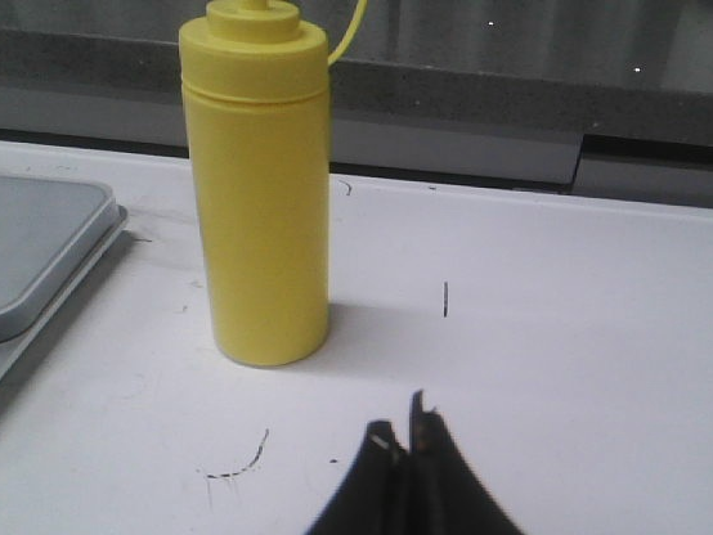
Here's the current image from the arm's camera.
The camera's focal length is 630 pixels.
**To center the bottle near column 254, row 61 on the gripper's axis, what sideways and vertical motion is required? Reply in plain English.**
In the gripper's own frame, pointing the fingers straight at the bottle near column 254, row 61 calls for a shift of 5.8 cm left and 6.9 cm up.

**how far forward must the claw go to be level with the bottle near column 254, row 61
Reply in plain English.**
Estimated 16.0 cm.

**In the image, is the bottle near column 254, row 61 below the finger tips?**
No.

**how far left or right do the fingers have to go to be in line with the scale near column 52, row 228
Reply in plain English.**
Approximately 20.0 cm left.

